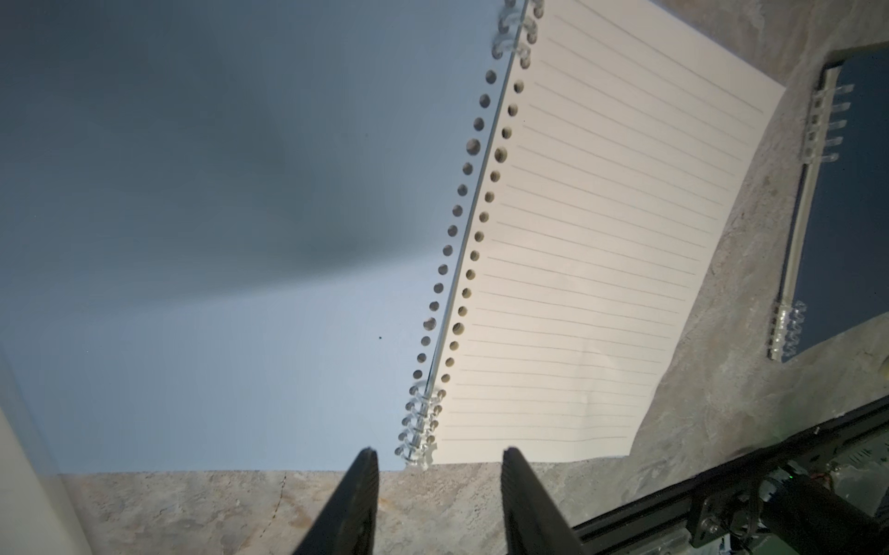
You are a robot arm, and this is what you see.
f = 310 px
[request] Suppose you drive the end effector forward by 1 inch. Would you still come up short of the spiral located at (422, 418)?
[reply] yes
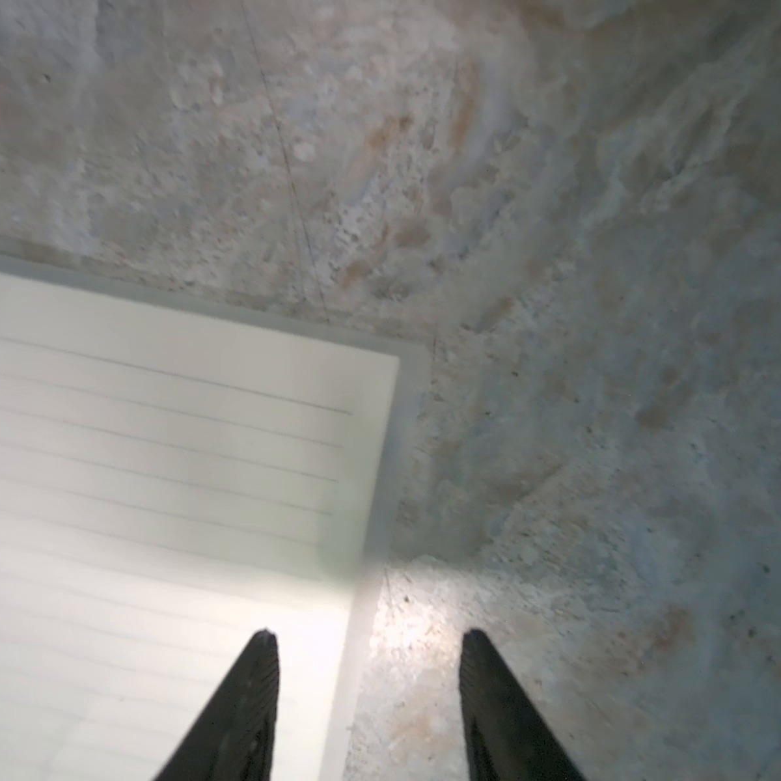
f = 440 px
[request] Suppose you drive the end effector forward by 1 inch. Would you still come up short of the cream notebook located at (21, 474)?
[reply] yes
